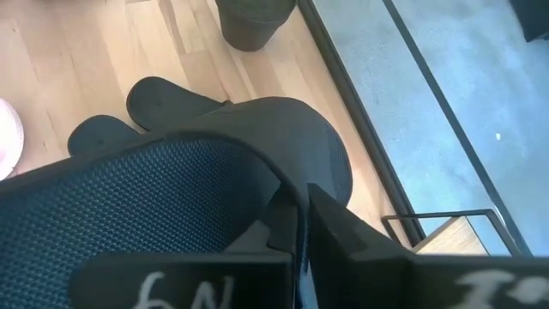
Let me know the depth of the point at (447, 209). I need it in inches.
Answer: ~63.4 inches
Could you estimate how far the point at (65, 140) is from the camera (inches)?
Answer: ~14.4 inches
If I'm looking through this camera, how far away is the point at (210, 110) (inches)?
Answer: ~15.3 inches
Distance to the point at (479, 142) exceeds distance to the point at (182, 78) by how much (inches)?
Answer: ~54.5 inches
